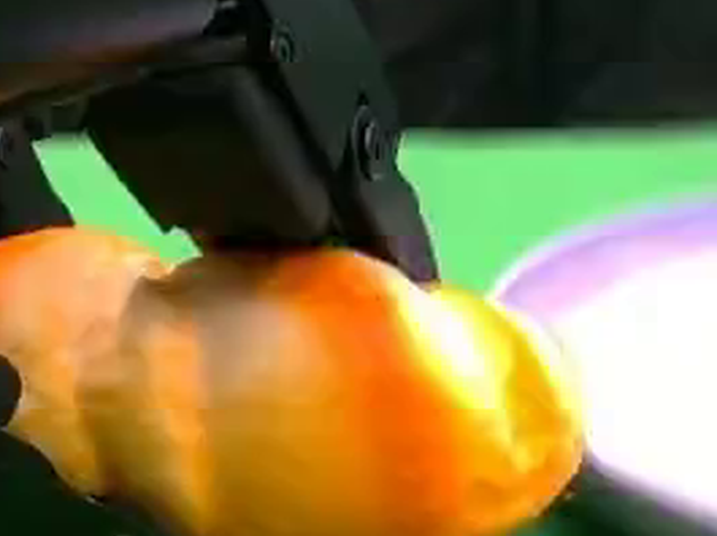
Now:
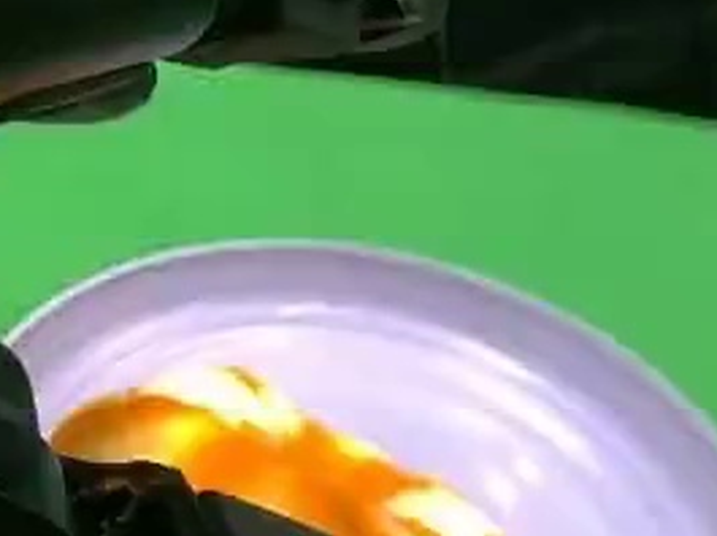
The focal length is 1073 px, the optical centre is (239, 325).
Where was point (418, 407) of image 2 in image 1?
out of view
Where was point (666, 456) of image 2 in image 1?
out of view
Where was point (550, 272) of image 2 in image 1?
out of view
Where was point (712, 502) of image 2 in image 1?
out of view
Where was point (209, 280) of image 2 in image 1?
[700, 237]
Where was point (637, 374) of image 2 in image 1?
out of view
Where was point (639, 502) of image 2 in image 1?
out of view
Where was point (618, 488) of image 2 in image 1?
out of view
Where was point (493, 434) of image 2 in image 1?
out of view
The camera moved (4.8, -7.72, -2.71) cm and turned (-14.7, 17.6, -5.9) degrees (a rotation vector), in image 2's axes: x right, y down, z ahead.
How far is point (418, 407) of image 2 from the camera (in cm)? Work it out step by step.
Same point in image 1: out of view, so can't triangulate
Depth ≈ 30.6 cm
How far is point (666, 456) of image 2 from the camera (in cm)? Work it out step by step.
Same point in image 1: out of view, so can't triangulate
Depth ≈ 28.7 cm
